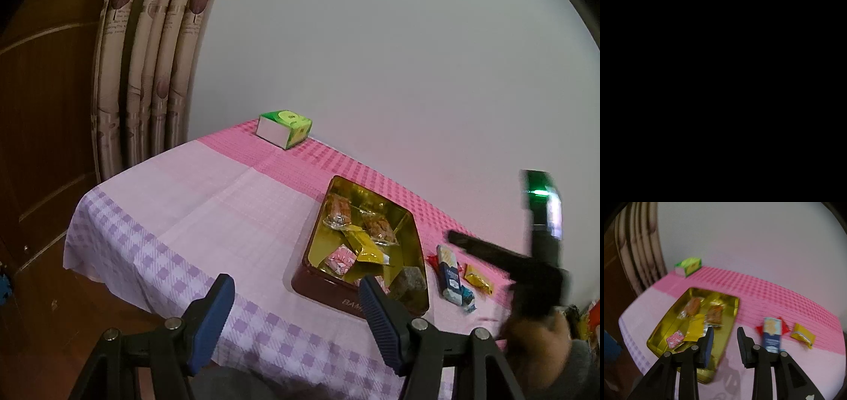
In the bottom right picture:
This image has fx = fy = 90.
Work out whether the gold tin @ 664,318 or the green tissue box @ 688,266 is the more distant one. Tell me briefly.
=> I think the green tissue box.
Camera-to-red wrapper @ 785,326 range? Tell me briefly.
=> That's 24.5 cm.
What's the depth to the spot at pixel 686,242? Tell me briefly.
=> Around 49.6 cm.
Now find how far the gold tin @ 664,318 is from the green tissue box @ 688,266. Tell me briefly.
=> Around 31.3 cm.
So how far away from us is the blue packet @ 772,333 in this picture? Tell me briefly.
=> Somewhere near 21.0 cm.
Please tell me whether the spot at pixel 782,301 or the spot at pixel 655,332 is farther from the camera. Tell me briefly.
=> My answer is the spot at pixel 782,301.
Work out how far the spot at pixel 649,302 is from the camera's viewpoint. Tell me briefly.
=> I'd say 31.4 cm.
Is the spot at pixel 726,244 or the spot at pixel 727,334 the nearer one? Tell me briefly.
=> The spot at pixel 727,334 is nearer.
